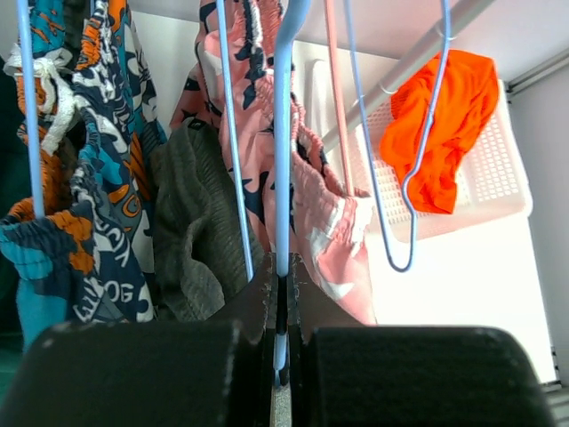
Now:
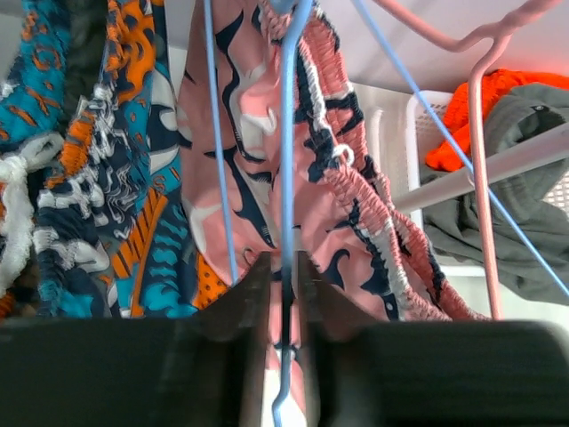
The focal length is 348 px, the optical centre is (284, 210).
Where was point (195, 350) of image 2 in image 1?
on the gripper
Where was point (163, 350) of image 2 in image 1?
on the gripper
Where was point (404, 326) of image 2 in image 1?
on the gripper
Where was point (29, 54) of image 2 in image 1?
out of view
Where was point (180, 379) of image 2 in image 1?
on the gripper
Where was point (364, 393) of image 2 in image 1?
on the gripper
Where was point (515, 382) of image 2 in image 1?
on the gripper
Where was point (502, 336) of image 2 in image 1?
on the gripper
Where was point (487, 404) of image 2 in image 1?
on the gripper
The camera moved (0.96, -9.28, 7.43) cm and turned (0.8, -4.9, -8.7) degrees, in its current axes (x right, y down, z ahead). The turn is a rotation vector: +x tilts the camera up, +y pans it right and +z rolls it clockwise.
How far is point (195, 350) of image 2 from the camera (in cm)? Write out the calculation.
Same point in image 1: it moves with the camera, so can't triangulate
Estimated depth ≈ 3.9 cm
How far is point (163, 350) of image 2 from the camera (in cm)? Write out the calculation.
Same point in image 1: it moves with the camera, so can't triangulate
Estimated depth ≈ 3.2 cm
